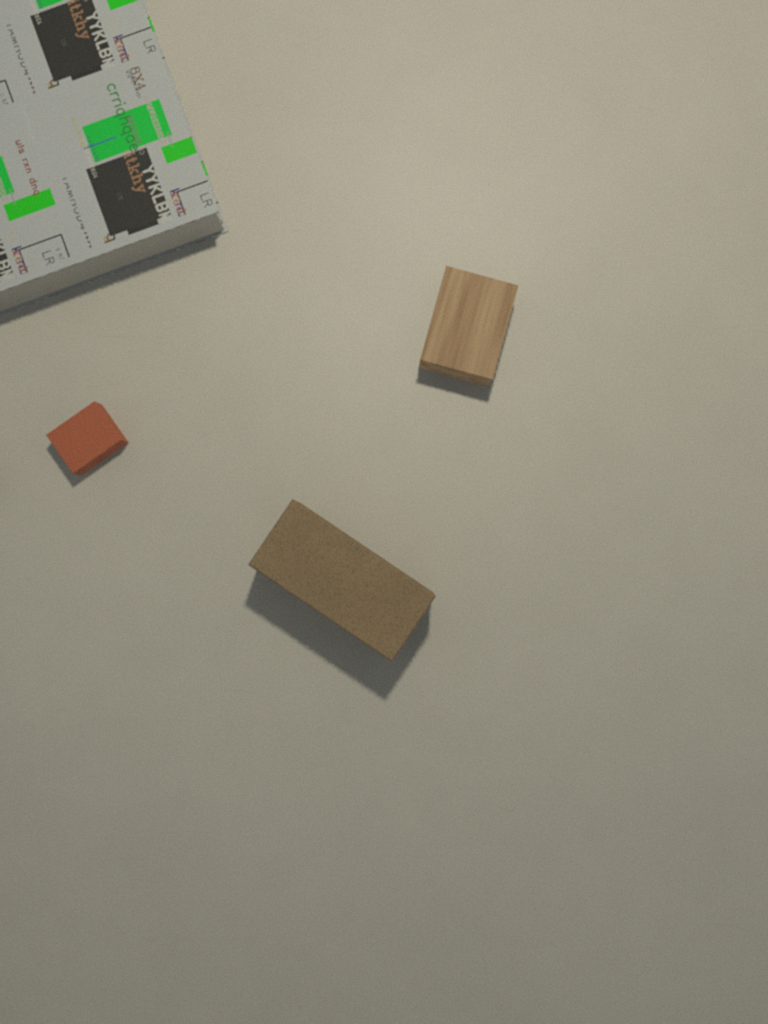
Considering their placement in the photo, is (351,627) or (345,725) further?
(345,725)

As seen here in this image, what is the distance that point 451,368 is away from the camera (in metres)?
0.41

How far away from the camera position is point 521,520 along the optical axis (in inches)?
16.66

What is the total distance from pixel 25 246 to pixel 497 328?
237 millimetres

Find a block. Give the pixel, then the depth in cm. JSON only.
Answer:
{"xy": [87, 438], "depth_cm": 41.2}

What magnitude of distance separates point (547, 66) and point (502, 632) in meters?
0.30

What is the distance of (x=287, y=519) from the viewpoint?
1.270 feet

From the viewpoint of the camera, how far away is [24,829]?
0.42 meters

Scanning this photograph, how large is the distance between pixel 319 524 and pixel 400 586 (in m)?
0.05

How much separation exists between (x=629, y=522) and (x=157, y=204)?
0.29m

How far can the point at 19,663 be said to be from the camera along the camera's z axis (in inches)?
16.57

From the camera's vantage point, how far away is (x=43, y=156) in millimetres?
403

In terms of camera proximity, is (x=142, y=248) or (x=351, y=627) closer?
(x=351, y=627)

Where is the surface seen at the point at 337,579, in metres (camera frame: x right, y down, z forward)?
(-0.022, 0.032, 0.386)

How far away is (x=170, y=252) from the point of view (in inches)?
16.84

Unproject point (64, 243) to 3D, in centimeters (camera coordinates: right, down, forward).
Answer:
(-15.8, -13.3, 40.2)

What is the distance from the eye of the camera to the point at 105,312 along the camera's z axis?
0.43 meters
